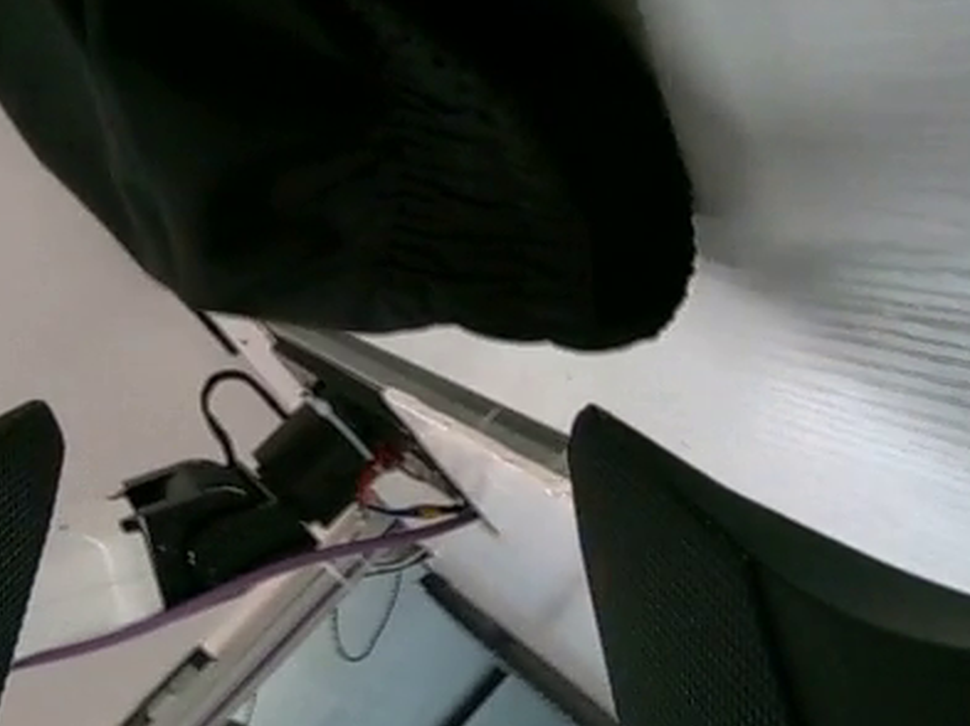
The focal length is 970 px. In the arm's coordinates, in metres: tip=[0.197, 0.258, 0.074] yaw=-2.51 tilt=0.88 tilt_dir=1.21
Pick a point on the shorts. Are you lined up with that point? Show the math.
Shorts: at (309, 70)
Where the gripper would land if lowered straight down: (579, 161)
Error right in the picture ≈ -0.035 m
Error up in the picture ≈ 0.018 m
Picture right, in the arm's axes = (cos(yaw), sin(yaw)) = (cos(-2.51), sin(-2.51)) = (-0.807, -0.590)
Picture up, in the arm's axes = (-sin(yaw), cos(yaw)) = (0.590, -0.807)
Move = error right × picture right + error up × picture up = -0.035 × (-0.807, -0.590) + 0.018 × (0.590, -0.807) = (0.039, 0.006) m
Target = tip + move = (0.197, 0.258) + (0.039, 0.006) = (0.236, 0.264) m
Length of the move = √(0.039² + 0.006²) = 0.039 m
Lined up (within 0.02 m)? 0.039 ≥ 0.02, so no
